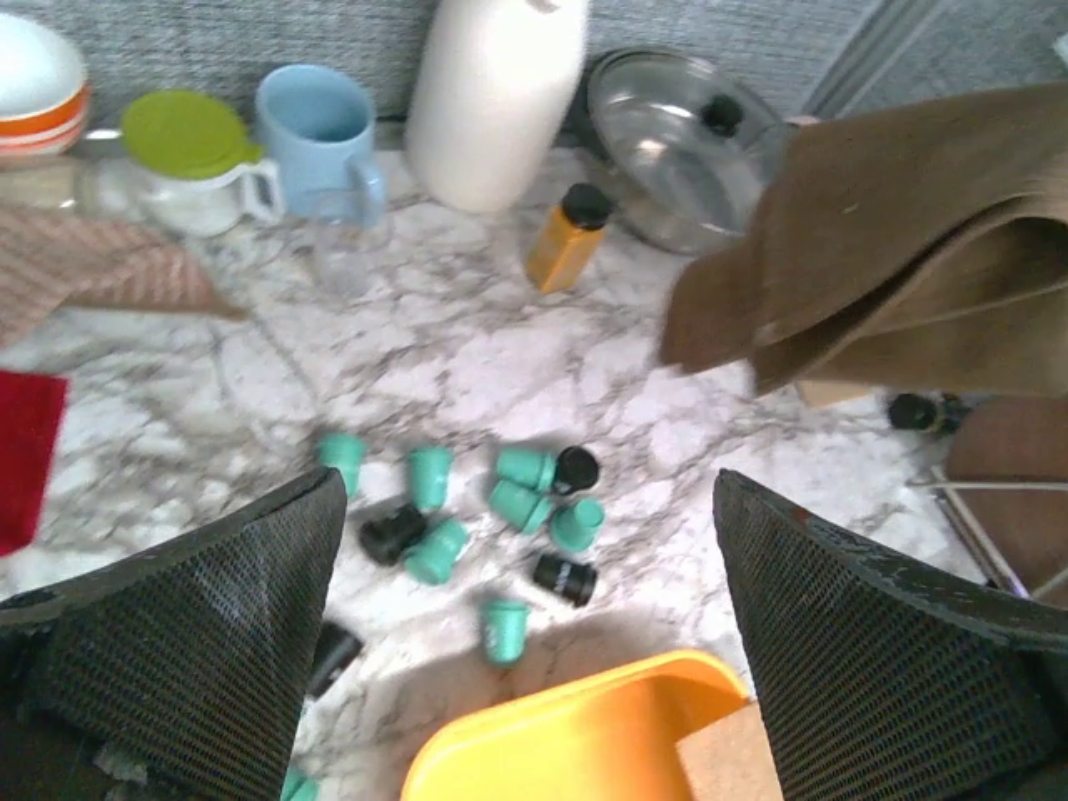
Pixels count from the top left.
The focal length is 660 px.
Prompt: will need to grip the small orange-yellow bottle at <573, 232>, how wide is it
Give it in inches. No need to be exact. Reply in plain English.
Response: Around 2 in across.

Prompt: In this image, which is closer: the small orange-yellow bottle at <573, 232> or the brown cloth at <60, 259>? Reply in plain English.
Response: The brown cloth is in front.

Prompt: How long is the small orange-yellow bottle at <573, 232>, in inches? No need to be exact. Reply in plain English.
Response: It's about 4 in long.

